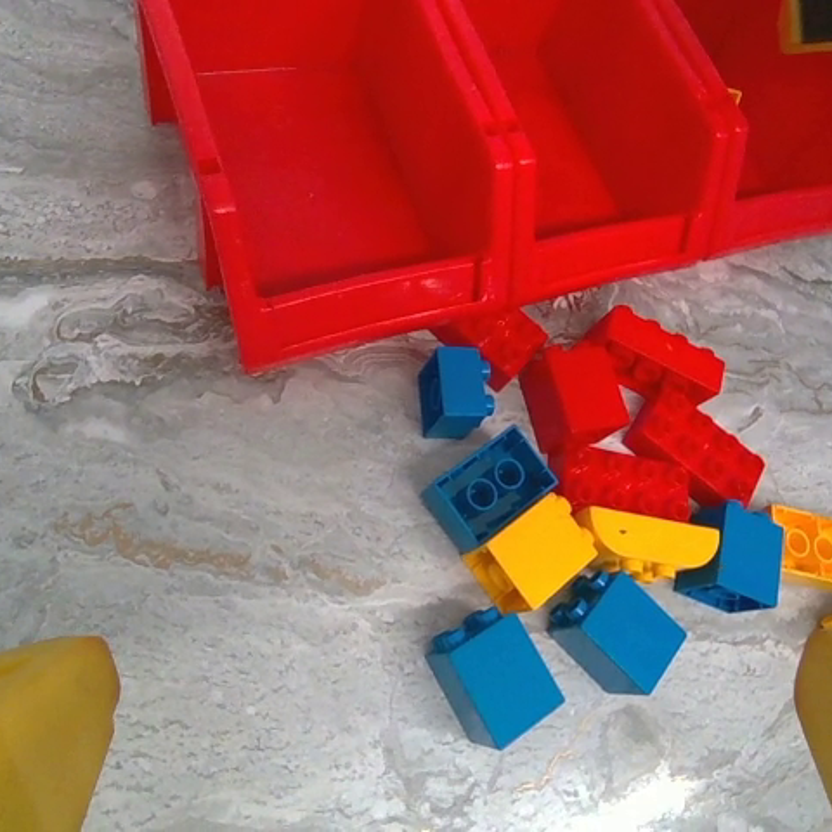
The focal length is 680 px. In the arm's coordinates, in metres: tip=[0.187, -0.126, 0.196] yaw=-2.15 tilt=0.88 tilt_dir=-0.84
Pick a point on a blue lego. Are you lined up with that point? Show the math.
Blue lego: pixel (498, 685)
Spot straight below the gripper: (305, 686)
Offset right in the picture ≈ 0.065 m
Offset up in the picture ≈ 0.001 m
Picture right, in the arm's axes = (cos(yaw), sin(yaw)) = (cos(-2.15), sin(-2.15)) = (-0.547, -0.837)
Picture up, in the arm's axes = (-sin(yaw), cos(yaw)) = (0.837, -0.547)
Move = offset right · picture right + offset up · picture up = 0.065 · (-0.547, -0.837) + 0.001 · (0.837, -0.547) = (-0.035, -0.055) m
Target = tip + move = (0.187, -0.126) + (-0.035, -0.055) = (0.152, -0.181) m
Length of the move = √((-0.035)² + (-0.055)²) = 0.065 m
Lined up (within 0.02 m)? 0.065 ≥ 0.02, so no
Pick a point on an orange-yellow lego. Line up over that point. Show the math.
Orange-yellow lego: pixel (829, 553)
Spot straight below the gripper: (305, 686)
Offset right in the picture ≈ 0.241 m
Offset up in the picture ≈ 0.061 m
Picture right, in the arm's axes = (cos(yaw), sin(yaw)) = (cos(-2.15), sin(-2.15)) = (-0.547, -0.837)
Picture up, in the arm's axes = (-sin(yaw), cos(yaw)) = (0.837, -0.547)
Move = offset right · picture right + offset up · picture up = 0.241 · (-0.547, -0.837) + 0.061 · (0.837, -0.547) = (-0.081, -0.235) m
Target = tip + move = (0.187, -0.126) + (-0.081, -0.235) = (0.106, -0.361) m
Length of the move = √((-0.081)² + (-0.235)²) = 0.249 m
Lined up before moving (within 0.02 m)? 0.249 ≥ 0.02, so no
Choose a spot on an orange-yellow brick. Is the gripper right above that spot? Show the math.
Orange-yellow brick: pixel (541, 553)
Spot straight below the gripper: (305, 686)
Offset right in the picture ≈ 0.085 m
Offset up in the picture ≈ 0.049 m
Picture right, in the arm's axes = (cos(yaw), sin(yaw)) = (cos(-2.15), sin(-2.15)) = (-0.547, -0.837)
Picture up, in the arm's axes = (-sin(yaw), cos(yaw)) = (0.837, -0.547)
Move = offset right · picture right + offset up · picture up = 0.085 · (-0.547, -0.837) + 0.049 · (0.837, -0.547) = (-0.005, -0.098) m
Target = tip + move = (0.187, -0.126) + (-0.005, -0.098) = (0.182, -0.224) m
Length of the move = √((-0.005)² + (-0.098)²) = 0.098 m
Lined up (within 0.02 m)? 0.098 ≥ 0.02, so no
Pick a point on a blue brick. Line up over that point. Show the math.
Blue brick: pixel (501, 477)
Spot straight below the gripper: (305, 686)
Offset right in the picture ≈ 0.076 m
Offset up in the picture ≈ 0.085 m
Picture right, in the arm's axes = (cos(yaw), sin(yaw)) = (cos(-2.15), sin(-2.15)) = (-0.547, -0.837)
Picture up, in the arm's axes = (-sin(yaw), cos(yaw)) = (0.837, -0.547)
Move = offset right · picture right + offset up · picture up = 0.076 · (-0.547, -0.837) + 0.085 · (0.837, -0.547) = (0.030, -0.110) m
Target = tip + move = (0.187, -0.126) + (0.030, -0.110) = (0.217, -0.236) m
Length of the move = √(0.030² + (-0.110)²) = 0.114 m
Lined up before moving (within 0.02 m)? 0.114 ≥ 0.02, so no
